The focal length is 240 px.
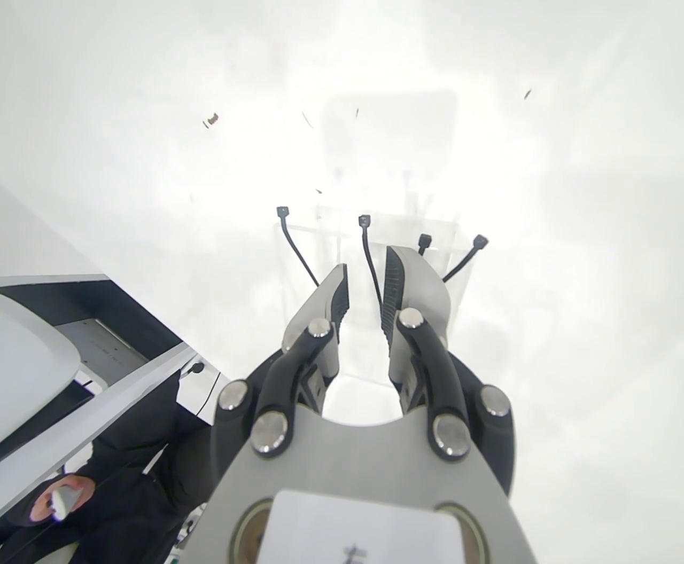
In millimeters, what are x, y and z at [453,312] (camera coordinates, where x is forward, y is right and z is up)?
(156, 60, -32)

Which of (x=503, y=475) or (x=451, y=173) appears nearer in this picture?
(x=503, y=475)

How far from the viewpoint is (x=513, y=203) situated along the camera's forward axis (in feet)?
0.398

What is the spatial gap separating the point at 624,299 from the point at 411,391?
13.7cm

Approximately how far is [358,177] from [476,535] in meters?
0.136

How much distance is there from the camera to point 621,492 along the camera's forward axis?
0.182 metres

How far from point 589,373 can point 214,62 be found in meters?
0.284

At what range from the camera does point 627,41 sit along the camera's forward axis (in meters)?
0.090

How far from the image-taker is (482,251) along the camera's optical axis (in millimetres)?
135

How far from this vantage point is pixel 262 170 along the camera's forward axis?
14.6cm

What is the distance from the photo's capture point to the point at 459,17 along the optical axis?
9.8cm

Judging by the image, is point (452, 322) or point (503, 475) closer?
point (503, 475)

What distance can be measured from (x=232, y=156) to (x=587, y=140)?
185mm

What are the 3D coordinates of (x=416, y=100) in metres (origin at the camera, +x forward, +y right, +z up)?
(0.113, 0.026, 0.078)

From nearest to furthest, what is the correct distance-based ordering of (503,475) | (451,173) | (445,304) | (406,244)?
(503,475) → (445,304) → (451,173) → (406,244)

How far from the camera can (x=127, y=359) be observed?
1.645ft

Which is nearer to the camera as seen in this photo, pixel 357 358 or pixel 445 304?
pixel 445 304

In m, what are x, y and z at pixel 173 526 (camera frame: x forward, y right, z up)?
(0.750, -0.601, -0.837)

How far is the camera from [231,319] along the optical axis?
21.1 centimetres

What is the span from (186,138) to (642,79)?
0.227m

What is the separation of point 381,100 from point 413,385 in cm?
12.6

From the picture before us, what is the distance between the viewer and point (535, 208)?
0.394 feet

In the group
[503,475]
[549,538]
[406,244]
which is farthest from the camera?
[549,538]
